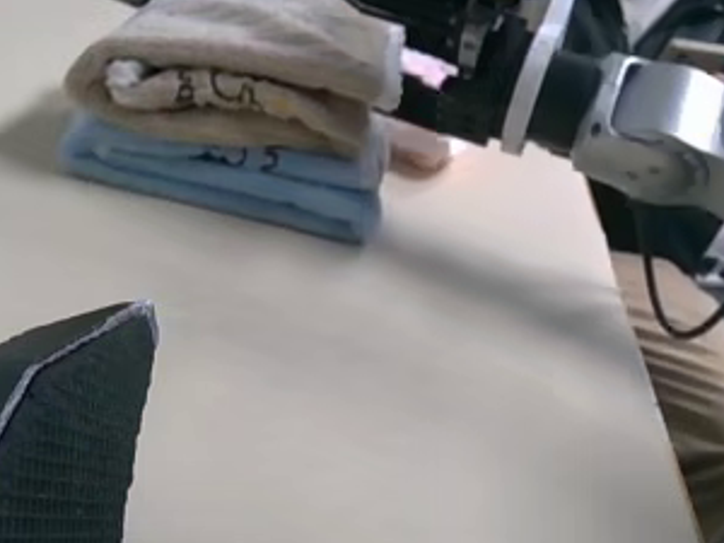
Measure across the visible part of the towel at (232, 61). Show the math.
Real span ≈ 14.7 cm
Edges: (91, 47), (398, 78)
Span in pixels = √((398 − 91)² + (78 − 47)²) = 309 px
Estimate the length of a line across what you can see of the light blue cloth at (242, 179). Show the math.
Real span ≈ 15.1 cm
Edges: (69, 172), (378, 185)
Span in pixels = √((378 − 69)² + (185 − 172)²) = 309 px
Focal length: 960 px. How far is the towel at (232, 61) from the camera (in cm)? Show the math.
Distance from the camera = focal length × real span / span in pixels = 960 × 14.7 / 309 = 45.7 cm
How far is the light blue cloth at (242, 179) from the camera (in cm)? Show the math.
Distance from the camera = focal length × real span / span in pixels = 960 × 15.1 / 309 = 46.9 cm
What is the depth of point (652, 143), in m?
0.444
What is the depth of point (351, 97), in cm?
47.0
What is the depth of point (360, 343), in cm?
39.1
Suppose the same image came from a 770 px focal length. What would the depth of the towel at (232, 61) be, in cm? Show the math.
Distance from the camera = focal length × real span / span in pixels = 770 × 14.7 / 309 = 36.6 cm
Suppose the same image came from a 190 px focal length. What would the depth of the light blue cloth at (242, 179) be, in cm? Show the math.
Distance from the camera = focal length × real span / span in pixels = 190 × 15.1 / 309 = 9.3 cm
